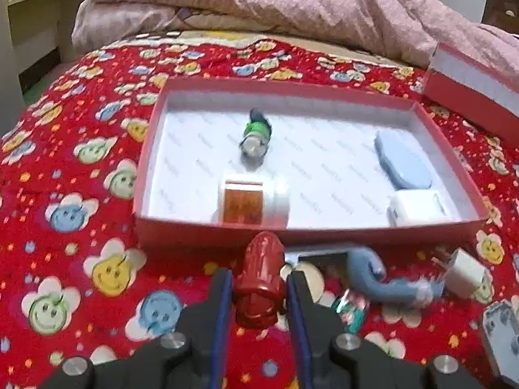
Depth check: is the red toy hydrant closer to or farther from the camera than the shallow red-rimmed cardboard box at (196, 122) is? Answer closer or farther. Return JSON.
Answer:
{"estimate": "closer"}
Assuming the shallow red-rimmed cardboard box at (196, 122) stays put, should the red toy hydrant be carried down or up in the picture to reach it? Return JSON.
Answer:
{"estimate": "up"}
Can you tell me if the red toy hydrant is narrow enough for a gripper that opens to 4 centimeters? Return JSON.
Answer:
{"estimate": true}
